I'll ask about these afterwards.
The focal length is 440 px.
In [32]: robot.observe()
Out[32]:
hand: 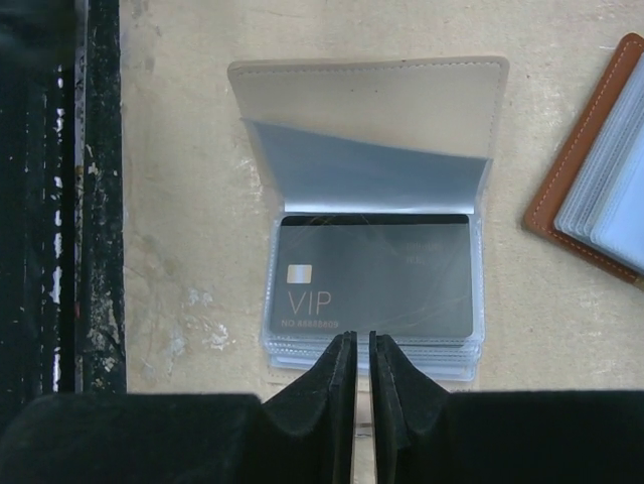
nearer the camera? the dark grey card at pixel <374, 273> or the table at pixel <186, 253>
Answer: The dark grey card
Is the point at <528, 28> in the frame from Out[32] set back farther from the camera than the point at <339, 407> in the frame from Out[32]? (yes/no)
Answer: Yes
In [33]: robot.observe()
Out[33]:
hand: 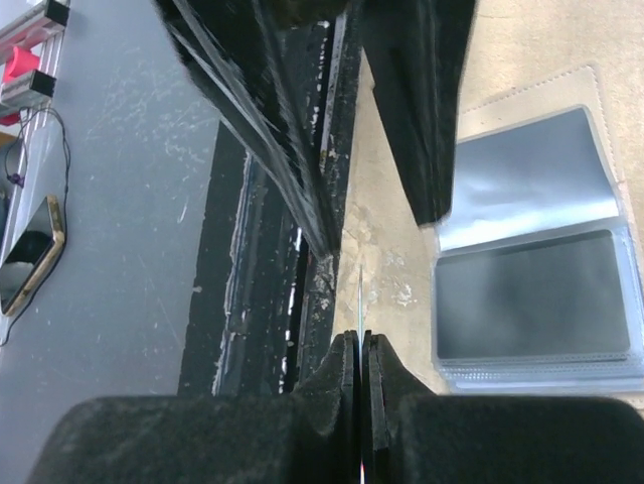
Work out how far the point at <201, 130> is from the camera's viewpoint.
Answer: 41.5 cm
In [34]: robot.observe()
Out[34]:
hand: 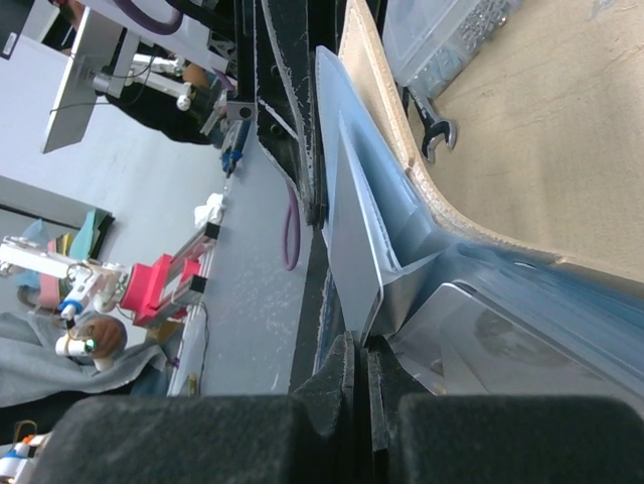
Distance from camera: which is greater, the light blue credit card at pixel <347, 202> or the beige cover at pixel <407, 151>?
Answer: The light blue credit card
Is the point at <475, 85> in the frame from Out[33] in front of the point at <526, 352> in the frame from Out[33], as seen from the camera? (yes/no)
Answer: No
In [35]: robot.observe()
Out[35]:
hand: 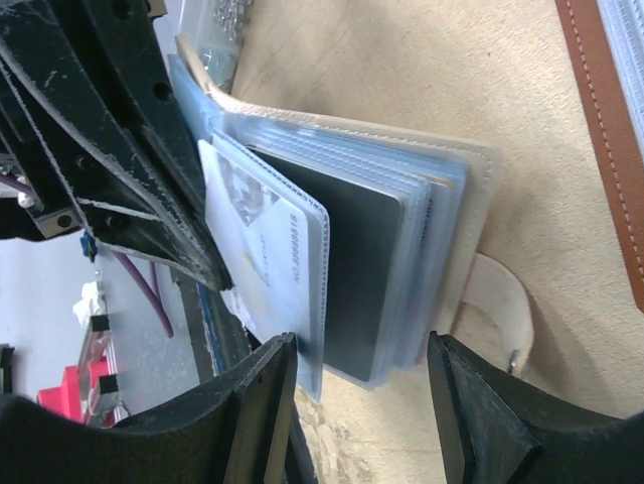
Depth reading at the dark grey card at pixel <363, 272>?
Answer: 13.0 cm
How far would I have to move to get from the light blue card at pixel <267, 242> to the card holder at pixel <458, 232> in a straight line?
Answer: 5.7 cm
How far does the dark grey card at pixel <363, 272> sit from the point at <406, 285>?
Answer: 1.4 cm
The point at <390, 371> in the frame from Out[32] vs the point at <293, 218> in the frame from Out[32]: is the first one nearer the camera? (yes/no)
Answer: Yes
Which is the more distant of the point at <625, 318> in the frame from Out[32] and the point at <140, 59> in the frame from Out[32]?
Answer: The point at <140, 59> in the frame from Out[32]
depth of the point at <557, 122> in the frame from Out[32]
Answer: 20.1 cm
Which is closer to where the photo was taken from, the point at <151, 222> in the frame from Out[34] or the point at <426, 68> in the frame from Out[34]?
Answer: The point at <426, 68> in the frame from Out[34]
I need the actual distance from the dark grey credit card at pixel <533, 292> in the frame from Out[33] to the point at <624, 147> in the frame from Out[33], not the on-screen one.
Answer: 8.4 cm
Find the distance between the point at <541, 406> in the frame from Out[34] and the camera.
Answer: 3.2 cm
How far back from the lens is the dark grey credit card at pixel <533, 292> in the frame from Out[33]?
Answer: 19.2 cm
